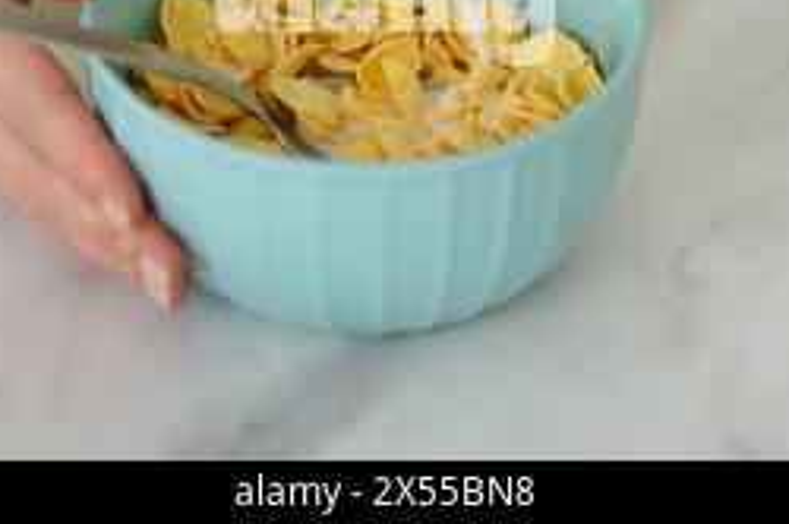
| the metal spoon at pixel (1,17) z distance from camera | 77.3 cm. |
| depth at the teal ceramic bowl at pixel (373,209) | 78.2 cm. |
